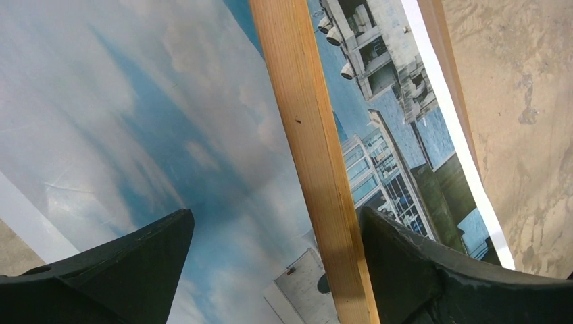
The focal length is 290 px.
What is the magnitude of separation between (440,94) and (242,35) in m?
0.176

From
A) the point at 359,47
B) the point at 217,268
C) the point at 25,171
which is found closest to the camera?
the point at 25,171

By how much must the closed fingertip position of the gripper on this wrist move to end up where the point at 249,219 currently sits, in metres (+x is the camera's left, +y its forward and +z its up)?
(0.019, 0.043, -0.011)

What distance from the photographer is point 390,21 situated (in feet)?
0.720

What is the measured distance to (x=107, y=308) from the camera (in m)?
0.078

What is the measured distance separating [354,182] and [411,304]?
0.138 metres

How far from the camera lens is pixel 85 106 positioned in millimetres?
149

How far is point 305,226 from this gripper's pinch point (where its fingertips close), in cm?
6.6

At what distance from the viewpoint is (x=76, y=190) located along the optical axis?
152mm

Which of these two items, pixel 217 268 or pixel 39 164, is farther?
pixel 217 268

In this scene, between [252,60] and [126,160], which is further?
[252,60]

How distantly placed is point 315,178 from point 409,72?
0.558 feet

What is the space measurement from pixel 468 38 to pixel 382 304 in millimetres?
261

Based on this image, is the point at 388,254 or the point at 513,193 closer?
the point at 388,254

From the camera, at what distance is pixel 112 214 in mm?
160

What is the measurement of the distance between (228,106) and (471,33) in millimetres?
238

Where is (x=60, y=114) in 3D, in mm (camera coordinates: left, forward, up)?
(117, 145, 26)

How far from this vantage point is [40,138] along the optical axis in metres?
0.143

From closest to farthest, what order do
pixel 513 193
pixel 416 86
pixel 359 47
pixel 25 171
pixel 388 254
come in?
pixel 388 254, pixel 25 171, pixel 359 47, pixel 416 86, pixel 513 193

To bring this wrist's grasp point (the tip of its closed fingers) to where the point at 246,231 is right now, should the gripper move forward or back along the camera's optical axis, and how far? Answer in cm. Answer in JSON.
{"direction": "forward", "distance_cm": 4.3}

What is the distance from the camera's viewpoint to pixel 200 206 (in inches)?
7.00

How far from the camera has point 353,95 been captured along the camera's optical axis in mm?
213

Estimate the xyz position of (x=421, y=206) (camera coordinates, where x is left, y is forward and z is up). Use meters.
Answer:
(-0.114, 0.253, -0.036)

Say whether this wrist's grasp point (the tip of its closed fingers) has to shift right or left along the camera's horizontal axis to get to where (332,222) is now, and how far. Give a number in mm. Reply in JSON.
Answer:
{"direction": "right", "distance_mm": 24}

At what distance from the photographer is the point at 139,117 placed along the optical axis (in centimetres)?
15.9

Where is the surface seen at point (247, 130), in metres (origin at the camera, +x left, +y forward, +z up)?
(0.027, 0.184, 0.022)

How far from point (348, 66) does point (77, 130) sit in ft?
0.564
